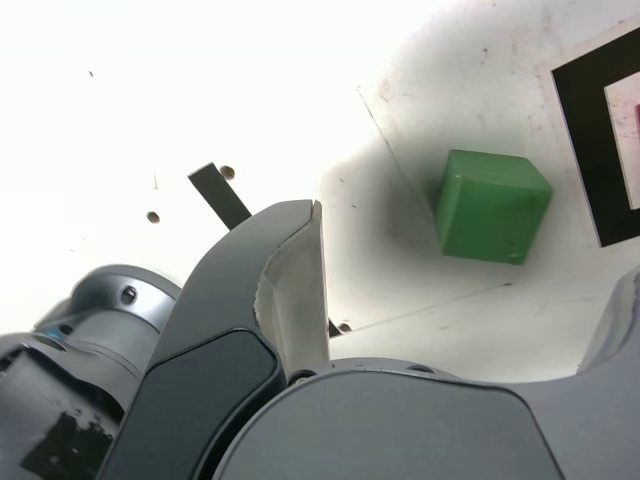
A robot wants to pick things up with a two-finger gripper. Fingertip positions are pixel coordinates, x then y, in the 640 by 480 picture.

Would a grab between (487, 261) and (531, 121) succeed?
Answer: Yes

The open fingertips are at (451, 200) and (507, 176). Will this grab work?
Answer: No

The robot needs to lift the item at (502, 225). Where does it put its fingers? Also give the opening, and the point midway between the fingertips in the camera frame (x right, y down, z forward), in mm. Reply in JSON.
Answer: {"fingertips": [[469, 264], [488, 108]], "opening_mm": 88, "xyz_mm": [83, -23, 201]}

